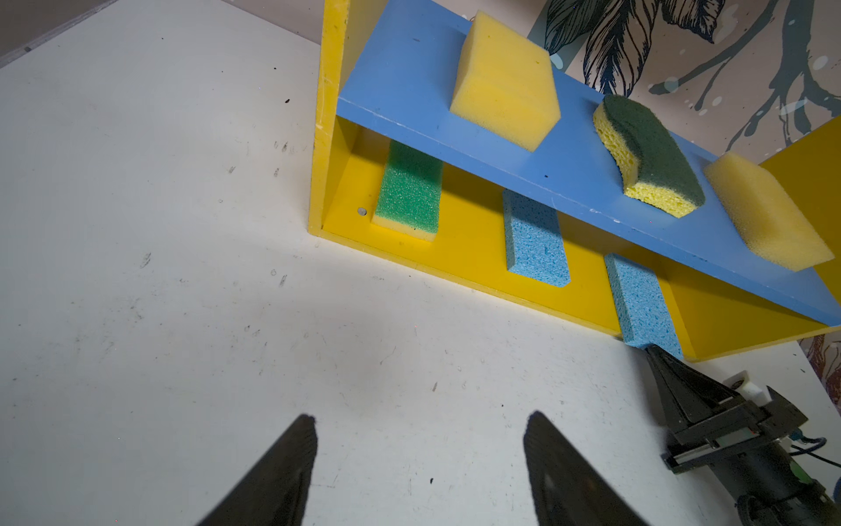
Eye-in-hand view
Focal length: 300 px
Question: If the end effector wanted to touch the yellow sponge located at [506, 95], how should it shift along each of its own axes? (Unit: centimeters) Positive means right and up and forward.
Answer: (6.0, 8.9, 15.3)

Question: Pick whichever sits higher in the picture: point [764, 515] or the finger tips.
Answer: The finger tips.

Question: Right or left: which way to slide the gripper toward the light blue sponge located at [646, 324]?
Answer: right

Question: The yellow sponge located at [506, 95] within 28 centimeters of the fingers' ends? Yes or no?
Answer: Yes.

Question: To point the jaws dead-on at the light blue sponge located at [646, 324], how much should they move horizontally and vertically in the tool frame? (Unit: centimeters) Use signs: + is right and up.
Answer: (27.9, -14.1)

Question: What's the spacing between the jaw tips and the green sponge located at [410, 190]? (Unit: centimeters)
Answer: 25.1

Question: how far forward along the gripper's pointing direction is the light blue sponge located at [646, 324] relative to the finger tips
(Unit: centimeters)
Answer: 22.0

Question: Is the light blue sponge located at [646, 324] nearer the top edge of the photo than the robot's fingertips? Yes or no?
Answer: Yes.

